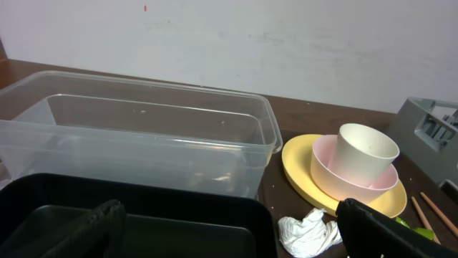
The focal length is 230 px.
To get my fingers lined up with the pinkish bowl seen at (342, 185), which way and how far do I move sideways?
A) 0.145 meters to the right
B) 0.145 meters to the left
A) 0.145 meters to the right
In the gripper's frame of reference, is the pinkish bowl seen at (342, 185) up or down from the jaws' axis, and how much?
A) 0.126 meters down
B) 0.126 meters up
A) 0.126 meters down
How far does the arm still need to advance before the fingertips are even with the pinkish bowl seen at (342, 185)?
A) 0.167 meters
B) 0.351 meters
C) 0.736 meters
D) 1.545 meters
A) 0.167 meters
